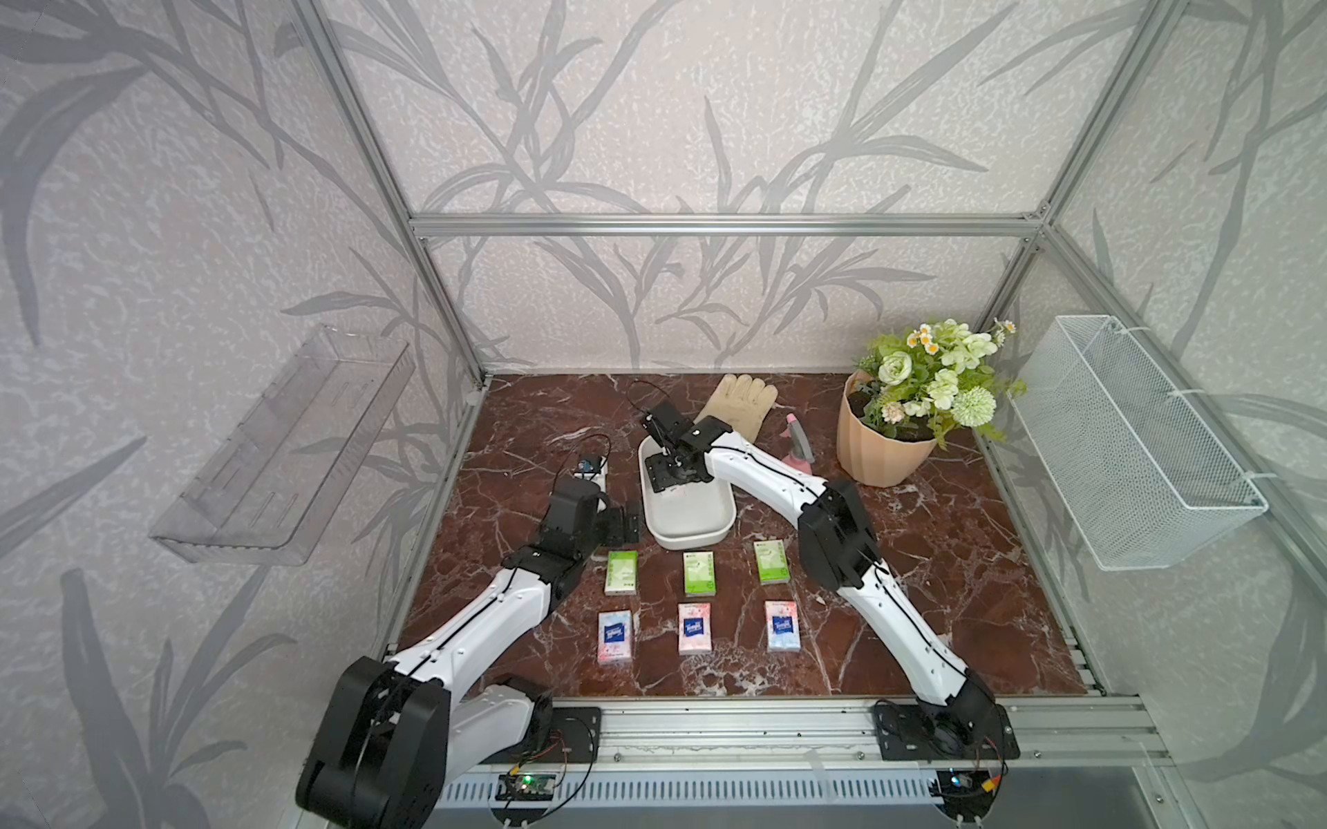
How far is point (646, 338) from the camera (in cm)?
119.6
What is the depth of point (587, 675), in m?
0.808
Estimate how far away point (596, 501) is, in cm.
68.2
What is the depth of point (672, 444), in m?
0.808
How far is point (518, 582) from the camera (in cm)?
58.0
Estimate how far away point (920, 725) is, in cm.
75.0
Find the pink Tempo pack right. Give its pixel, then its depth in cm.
(694, 617), 83.5 cm
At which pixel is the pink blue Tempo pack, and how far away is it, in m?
(615, 628), 0.824 m
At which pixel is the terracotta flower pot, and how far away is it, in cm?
(881, 460), 92.4 cm
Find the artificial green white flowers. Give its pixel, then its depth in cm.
(900, 388), 83.9 cm
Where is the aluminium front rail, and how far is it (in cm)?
(706, 736), 76.1 cm
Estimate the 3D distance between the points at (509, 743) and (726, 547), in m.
0.460
